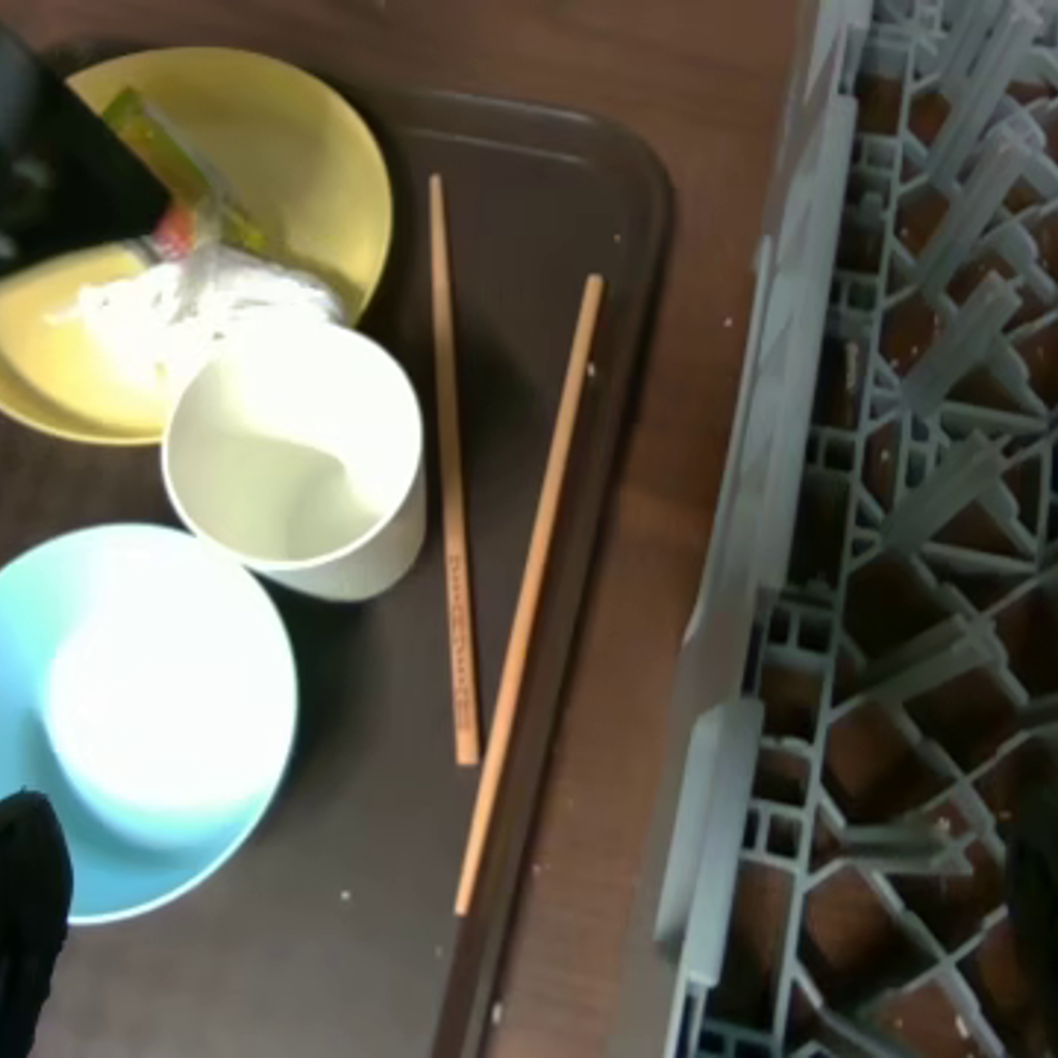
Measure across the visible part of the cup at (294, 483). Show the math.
Real size ≈ 8.4 cm
Edges: (253, 567), (367, 339)
Apparent size = √((367 − 253)² + (567 − 339)²) = 255 px
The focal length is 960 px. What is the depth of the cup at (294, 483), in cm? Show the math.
Distance = focal length × real size / apparent size = 960 × 8.4 / 255 = 31.6 cm
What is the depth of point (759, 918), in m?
0.300
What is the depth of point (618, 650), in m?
0.339
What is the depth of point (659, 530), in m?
0.352
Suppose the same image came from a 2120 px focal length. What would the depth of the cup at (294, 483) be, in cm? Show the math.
Distance = focal length × real size / apparent size = 2120 × 8.4 / 255 = 69.8 cm
